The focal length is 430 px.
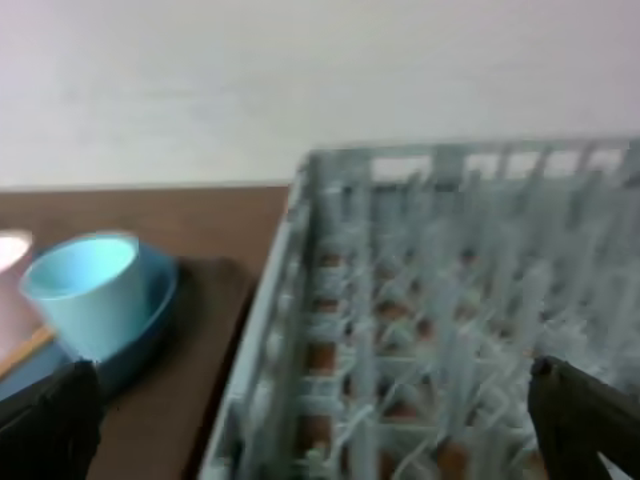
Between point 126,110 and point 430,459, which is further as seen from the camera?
point 126,110

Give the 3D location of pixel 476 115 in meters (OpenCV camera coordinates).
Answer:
(0.200, -0.159, 0.558)

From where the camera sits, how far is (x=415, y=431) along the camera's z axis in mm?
260

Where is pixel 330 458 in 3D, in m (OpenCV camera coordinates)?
(0.006, 0.127, 0.252)

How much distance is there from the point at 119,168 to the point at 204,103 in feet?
0.58

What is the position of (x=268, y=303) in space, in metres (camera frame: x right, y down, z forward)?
(-0.029, 0.035, 0.240)

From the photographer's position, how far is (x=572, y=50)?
20.05 inches

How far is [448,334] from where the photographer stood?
318 millimetres

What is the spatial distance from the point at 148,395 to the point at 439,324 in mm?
221

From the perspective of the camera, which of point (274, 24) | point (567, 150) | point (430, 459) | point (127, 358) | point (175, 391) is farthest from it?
point (274, 24)

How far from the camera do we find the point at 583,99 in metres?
0.53

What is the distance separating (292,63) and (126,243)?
13.53 inches

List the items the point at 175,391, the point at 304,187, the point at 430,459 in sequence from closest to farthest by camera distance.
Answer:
the point at 430,459 → the point at 175,391 → the point at 304,187

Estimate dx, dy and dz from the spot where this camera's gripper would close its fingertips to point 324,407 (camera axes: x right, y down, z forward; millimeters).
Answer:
(6, 75, 190)

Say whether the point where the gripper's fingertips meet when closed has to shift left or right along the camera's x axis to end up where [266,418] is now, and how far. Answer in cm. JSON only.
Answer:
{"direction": "left", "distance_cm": 2.3}

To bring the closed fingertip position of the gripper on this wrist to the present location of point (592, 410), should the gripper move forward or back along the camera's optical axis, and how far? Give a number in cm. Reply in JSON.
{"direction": "back", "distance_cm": 1.9}

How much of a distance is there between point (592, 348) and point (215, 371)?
0.27 metres

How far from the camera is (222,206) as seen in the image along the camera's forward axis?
568 millimetres

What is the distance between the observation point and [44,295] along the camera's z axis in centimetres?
29.1

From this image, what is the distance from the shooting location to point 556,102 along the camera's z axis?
53.9 centimetres

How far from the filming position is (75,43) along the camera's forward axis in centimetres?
55.7

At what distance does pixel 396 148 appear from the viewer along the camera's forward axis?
42.5cm

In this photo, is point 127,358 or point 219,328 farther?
point 219,328

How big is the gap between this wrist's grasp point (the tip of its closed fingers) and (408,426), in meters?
0.20

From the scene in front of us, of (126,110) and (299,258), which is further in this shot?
(126,110)

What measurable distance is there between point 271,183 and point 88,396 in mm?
549

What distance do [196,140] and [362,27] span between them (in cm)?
26.9
